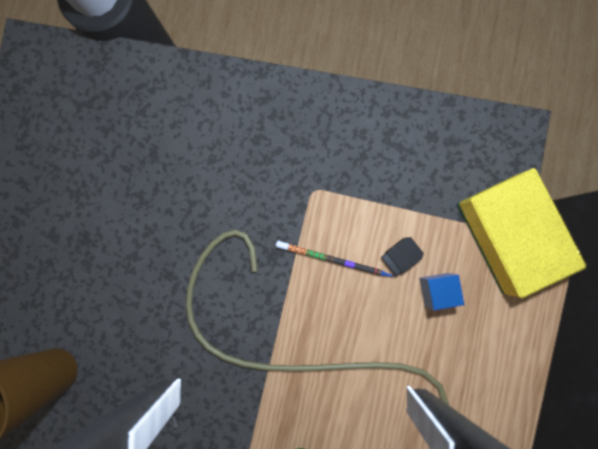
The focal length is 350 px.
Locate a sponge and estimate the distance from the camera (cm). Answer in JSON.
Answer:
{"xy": [521, 235], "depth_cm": 36.0}

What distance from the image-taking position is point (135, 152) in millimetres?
420

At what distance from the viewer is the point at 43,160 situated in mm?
423

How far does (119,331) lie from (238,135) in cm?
26.6

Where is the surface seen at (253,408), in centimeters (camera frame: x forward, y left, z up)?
(39.2, 5.2, -20.9)

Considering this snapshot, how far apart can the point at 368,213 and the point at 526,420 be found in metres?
0.288

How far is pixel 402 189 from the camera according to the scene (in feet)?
1.333

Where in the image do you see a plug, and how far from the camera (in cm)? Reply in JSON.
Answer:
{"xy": [402, 255], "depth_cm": 38.8}

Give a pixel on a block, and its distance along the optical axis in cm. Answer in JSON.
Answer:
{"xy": [442, 291], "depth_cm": 36.3}

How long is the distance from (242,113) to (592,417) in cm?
74.2

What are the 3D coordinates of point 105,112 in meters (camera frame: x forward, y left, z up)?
(0.425, 0.229, 0.132)

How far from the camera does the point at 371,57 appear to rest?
1.051 meters

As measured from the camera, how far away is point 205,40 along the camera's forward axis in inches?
42.16

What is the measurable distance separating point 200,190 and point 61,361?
241 mm

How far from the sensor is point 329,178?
410 millimetres

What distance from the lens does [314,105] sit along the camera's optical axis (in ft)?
1.370

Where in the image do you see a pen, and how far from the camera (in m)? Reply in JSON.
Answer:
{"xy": [332, 259], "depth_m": 0.394}

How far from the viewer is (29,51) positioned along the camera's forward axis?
17.08 inches
